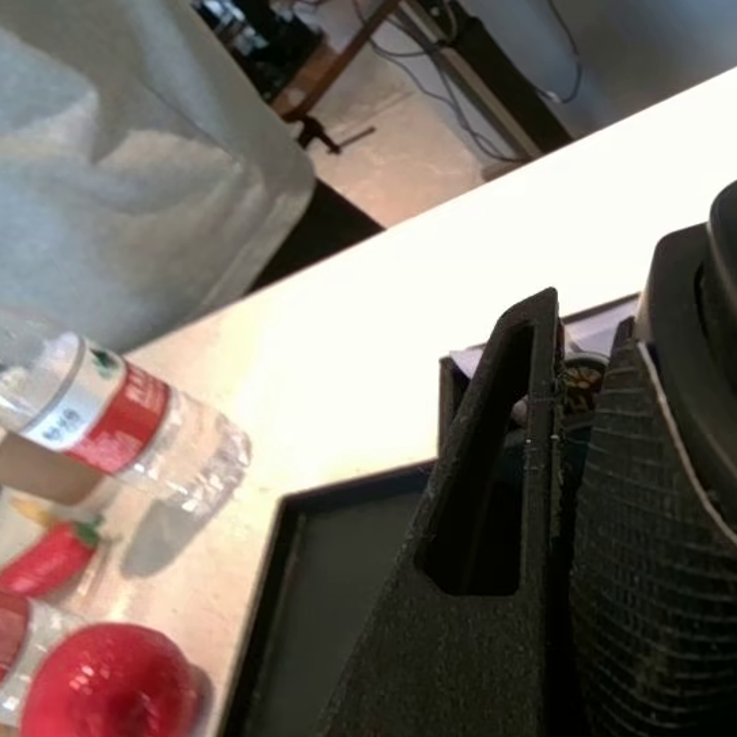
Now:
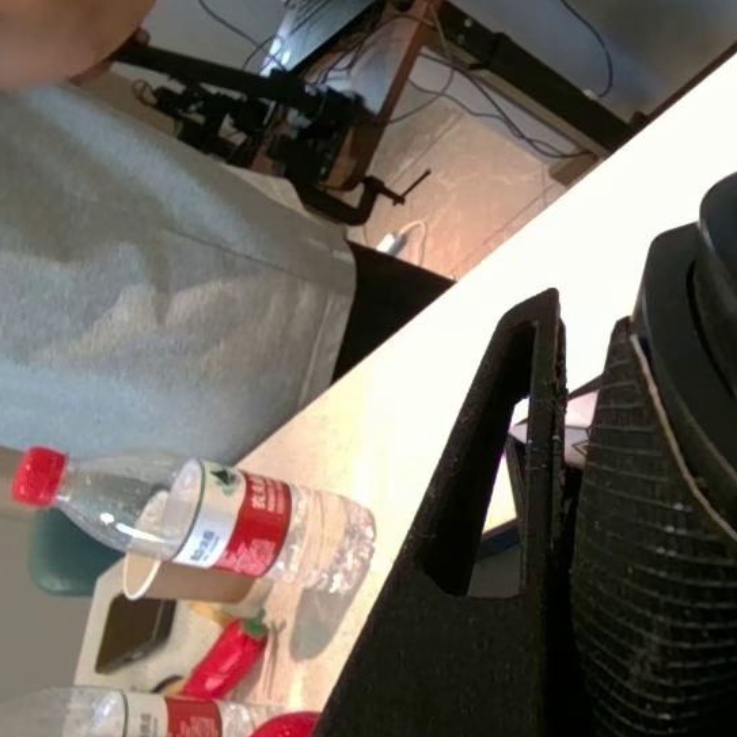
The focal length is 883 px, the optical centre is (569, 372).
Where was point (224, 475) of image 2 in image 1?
[104, 357]
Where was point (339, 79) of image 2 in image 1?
[305, 12]
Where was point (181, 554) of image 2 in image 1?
[33, 428]
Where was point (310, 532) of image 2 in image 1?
[179, 442]
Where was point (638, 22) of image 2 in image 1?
[606, 50]
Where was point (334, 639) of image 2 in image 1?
[176, 562]
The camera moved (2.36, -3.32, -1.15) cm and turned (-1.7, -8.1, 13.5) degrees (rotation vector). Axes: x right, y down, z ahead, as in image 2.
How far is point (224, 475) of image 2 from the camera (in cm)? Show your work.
Match in image 1: (104, 357)
Lens distortion: small
Without the rotation = (104, 357) rotated by (1.7, 8.1, -13.5) degrees = (258, 421)
Disparity in y = 421 - 475 = -54 px
Pixels from centre = 421 - 372 = 49 px
Depth = (focal length × move down - pixels from centre × move ahead) / disparity = (883 × (-3.32) - 49 × (-1.15)) / (-54) = (-2931.56 - (-56.35)) / (-54) = -2875.21 / (-54) = 53.2 cm
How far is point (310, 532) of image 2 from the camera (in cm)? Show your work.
Match in image 1: (179, 442)
Lens distortion: small
Without the rotation = (179, 442) rotated by (1.7, 8.1, -13.5) degrees = (342, 483)
Disparity in y = 483 - 532 = -49 px
Pixels from centre = 483 - 372 = 111 px
Depth = (focal length × move down - pixels from centre × move ahead) / disparity = (883 × (-3.32) - 111 × (-1.15)) / (-49) = (-2931.56 - (-127.65)) / (-49) = -2803.91 / (-49) = 57.2 cm
